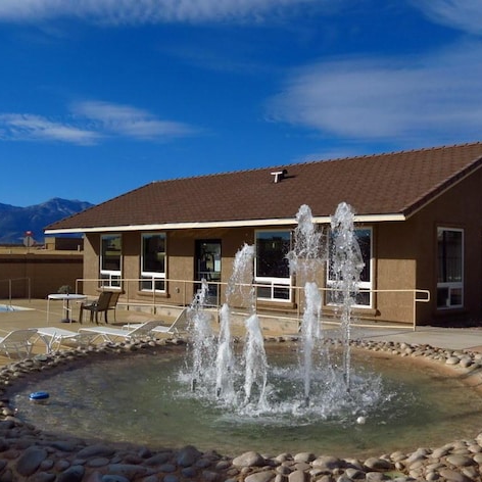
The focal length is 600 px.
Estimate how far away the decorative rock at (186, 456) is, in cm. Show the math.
Edge pixels: (175, 456), (200, 456)
Real span ≈ 19.6 cm
Span in the image = 200 - 175 = 25 px
Depth = focal length × real span / span in the image = 600 × 19.6 / 25 = 470.4 cm
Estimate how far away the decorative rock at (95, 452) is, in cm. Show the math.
Edge pixels: (77, 452), (114, 450)
Real span ≈ 29.7 cm
Span in the image = √((114 - 77)² + (452 - 450)²) = 37 px
Depth = focal length × real span / span in the image = 600 × 29.7 / 37 = 481.6 cm
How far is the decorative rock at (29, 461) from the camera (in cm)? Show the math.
Edge pixels: (42, 448), (21, 475)
Real span ≈ 26.4 cm
Span in the image = √((42 - 21)² + (475 - 448)²) = 34 px
Depth = focal length × real span / span in the image = 600 × 26.4 / 34 = 465.9 cm
